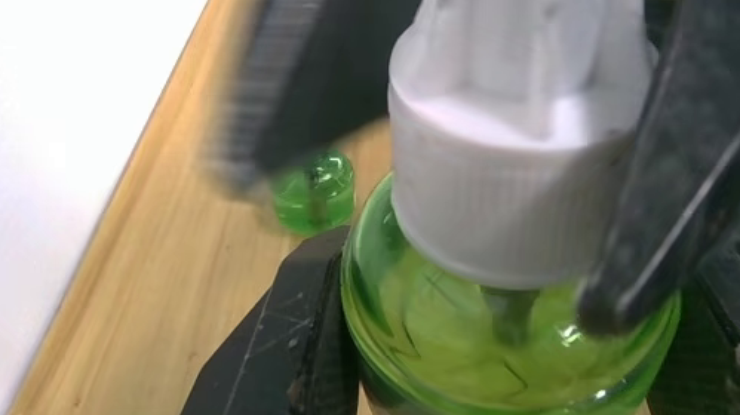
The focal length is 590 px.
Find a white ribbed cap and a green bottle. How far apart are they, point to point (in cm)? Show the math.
White ribbed cap: at (519, 74), depth ≈ 5.1 cm
Green bottle: at (490, 389), depth ≈ 6.2 cm
Gap across the image ≈ 3.1 cm
Depth gap = 6.2 - 5.1 = 1.1 cm
Straight-line distance = √(gap across the image² + depth gap²) = √(3.1² + 1.1²) = 3.3 cm
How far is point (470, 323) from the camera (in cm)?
6.1
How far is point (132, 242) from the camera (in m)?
0.328
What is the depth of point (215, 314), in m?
0.298
